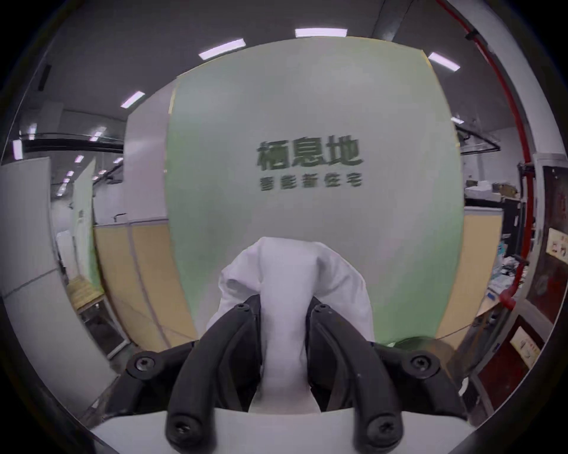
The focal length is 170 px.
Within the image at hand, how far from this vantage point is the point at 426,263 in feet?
1.392

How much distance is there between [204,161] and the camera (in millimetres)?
495

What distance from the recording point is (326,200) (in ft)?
1.494

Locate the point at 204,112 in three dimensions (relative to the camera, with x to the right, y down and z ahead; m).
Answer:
(-0.284, -0.408, 0.465)

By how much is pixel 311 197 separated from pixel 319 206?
32 millimetres

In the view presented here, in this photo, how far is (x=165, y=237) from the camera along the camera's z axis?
575 millimetres

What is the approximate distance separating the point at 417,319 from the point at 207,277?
0.838m

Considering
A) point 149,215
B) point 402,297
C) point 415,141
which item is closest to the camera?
point 415,141

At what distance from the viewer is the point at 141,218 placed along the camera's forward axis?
0.594 m

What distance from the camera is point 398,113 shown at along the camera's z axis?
36.4 centimetres

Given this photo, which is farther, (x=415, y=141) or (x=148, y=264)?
(x=148, y=264)

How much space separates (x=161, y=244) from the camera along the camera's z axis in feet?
1.923

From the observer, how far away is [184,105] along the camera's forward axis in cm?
47.0

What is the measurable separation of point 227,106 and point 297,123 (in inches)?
9.86

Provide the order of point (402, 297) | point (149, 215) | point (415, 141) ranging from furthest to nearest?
point (149, 215) > point (402, 297) > point (415, 141)

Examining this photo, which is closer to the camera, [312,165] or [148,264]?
[312,165]

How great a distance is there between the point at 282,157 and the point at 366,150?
9.68 inches

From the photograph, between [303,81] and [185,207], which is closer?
[303,81]

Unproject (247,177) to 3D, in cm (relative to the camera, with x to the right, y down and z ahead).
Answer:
(-11.1, -15.0, 48.1)

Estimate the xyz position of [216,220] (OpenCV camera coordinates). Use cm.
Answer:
(-22.0, -2.4, 51.9)

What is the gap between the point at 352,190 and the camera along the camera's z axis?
0.438m

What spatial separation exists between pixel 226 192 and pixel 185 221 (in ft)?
0.656

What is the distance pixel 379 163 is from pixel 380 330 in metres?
0.583
